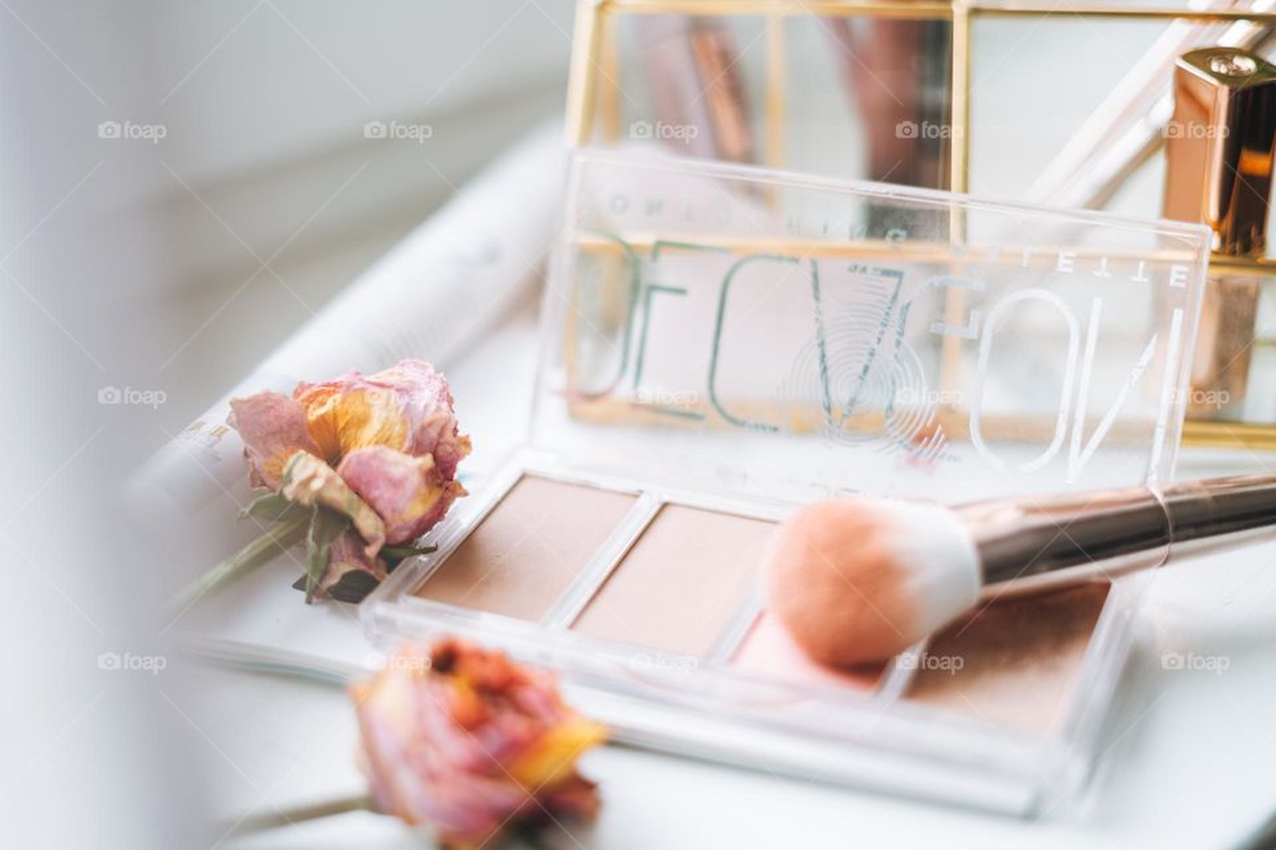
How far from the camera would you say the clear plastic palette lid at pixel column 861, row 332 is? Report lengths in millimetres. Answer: About 416 mm from the camera.
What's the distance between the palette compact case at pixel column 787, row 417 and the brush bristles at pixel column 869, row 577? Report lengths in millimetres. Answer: Estimated: 91 mm.
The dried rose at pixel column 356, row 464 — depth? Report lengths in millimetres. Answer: Looks like 377 mm.
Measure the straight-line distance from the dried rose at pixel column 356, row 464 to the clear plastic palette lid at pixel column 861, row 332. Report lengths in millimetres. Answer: They're about 107 mm apart.
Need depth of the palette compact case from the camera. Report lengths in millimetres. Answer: 427 mm from the camera.
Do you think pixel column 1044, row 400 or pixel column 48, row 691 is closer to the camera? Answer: The closer one is pixel column 48, row 691.
